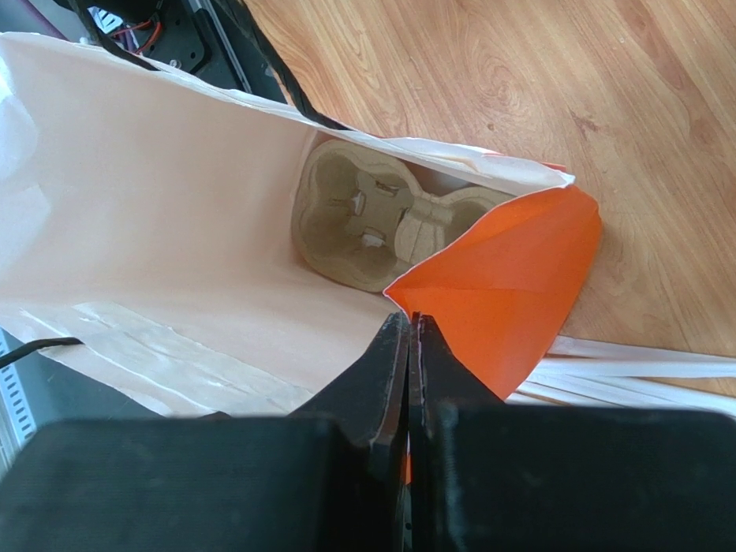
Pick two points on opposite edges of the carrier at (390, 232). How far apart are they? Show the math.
True size ≈ 10.4 cm
Opposite edges: (371, 293), (411, 172)
Apparent size = sqrt((411 - 371)^2 + (293 - 172)^2) = 127 px
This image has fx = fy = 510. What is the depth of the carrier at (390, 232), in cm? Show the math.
Distance = focal length * true size / apparent size = 510 * 10.4 / 127 = 41.8 cm
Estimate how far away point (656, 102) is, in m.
0.34
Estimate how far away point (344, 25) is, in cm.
43.4
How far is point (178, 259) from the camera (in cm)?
33.1
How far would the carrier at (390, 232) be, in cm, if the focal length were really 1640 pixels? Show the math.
Distance = focal length * true size / apparent size = 1640 * 10.4 / 127 = 134.3 cm
